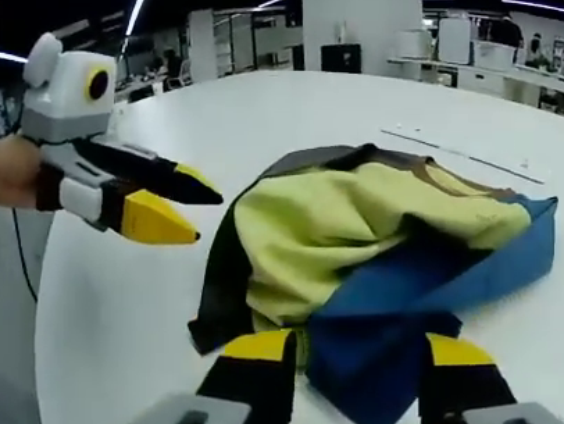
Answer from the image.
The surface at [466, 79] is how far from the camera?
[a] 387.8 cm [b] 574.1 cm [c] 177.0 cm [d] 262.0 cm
[c] 177.0 cm
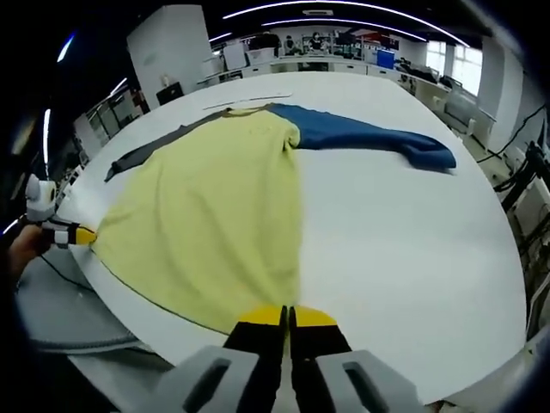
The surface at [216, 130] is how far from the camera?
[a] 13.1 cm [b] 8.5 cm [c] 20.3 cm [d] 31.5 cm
[d] 31.5 cm
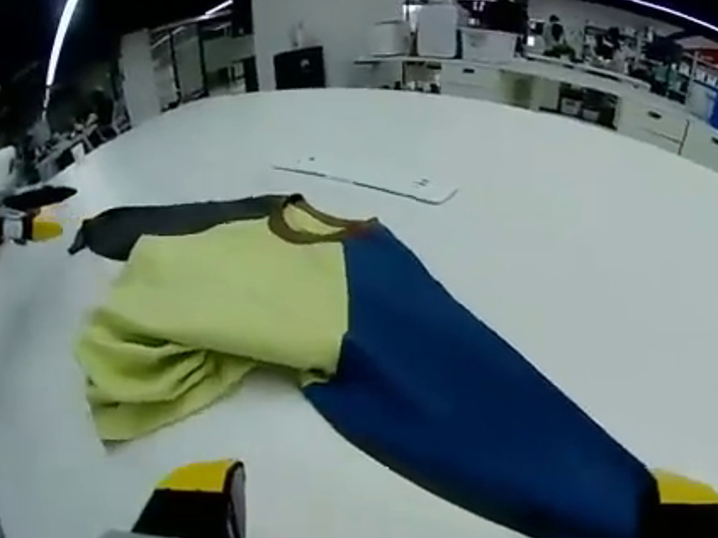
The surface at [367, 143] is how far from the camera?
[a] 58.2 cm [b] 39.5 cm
[a] 58.2 cm
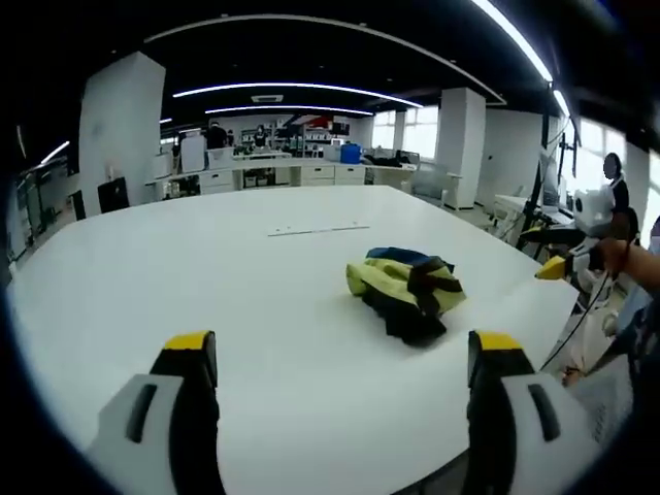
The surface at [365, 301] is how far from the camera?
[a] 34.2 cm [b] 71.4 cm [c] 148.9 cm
[a] 34.2 cm
